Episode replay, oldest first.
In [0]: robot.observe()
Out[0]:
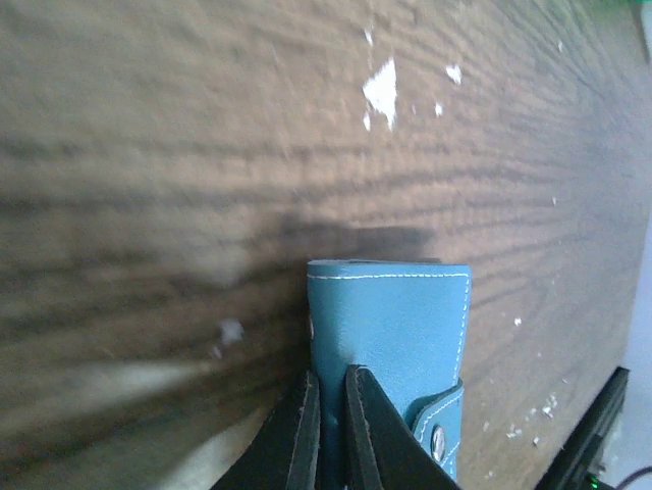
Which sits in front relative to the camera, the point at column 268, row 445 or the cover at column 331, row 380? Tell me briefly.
The point at column 268, row 445 sits closer.
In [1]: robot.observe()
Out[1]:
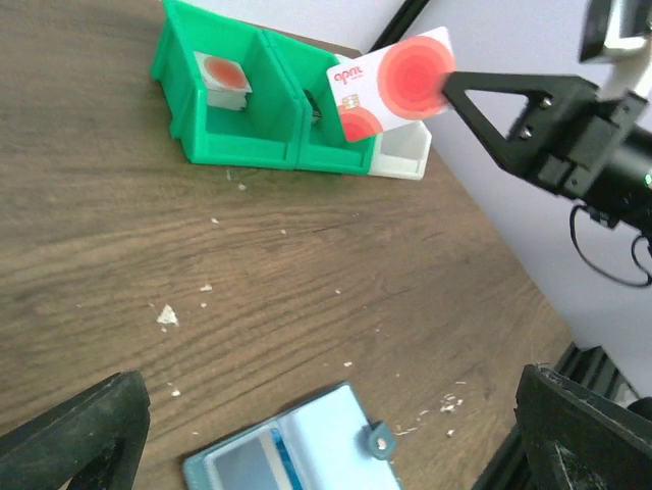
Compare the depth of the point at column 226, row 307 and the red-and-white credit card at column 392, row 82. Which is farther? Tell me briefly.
The point at column 226, row 307 is further.
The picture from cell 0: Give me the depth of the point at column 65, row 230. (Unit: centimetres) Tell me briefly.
It's roughly 6.5 cm from the lens.
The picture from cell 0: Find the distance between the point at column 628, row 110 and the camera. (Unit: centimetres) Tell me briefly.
It's 35.5 cm away.
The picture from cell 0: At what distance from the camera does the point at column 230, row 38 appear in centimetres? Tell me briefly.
Its depth is about 8.0 cm.
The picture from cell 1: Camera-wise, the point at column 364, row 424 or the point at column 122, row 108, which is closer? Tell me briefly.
the point at column 364, row 424
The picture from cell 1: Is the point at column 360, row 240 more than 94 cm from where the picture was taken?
no
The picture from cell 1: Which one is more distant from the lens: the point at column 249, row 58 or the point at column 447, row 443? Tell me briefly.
The point at column 249, row 58, by depth.
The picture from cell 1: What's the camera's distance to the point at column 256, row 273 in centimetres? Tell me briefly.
It's about 37.7 cm away.
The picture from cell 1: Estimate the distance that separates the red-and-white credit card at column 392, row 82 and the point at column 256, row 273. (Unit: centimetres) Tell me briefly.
Looks like 20.5 cm.
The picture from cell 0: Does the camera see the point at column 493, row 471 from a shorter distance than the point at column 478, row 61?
no
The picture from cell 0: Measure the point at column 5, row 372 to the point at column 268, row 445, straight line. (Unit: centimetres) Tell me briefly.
It's about 4.3 cm.
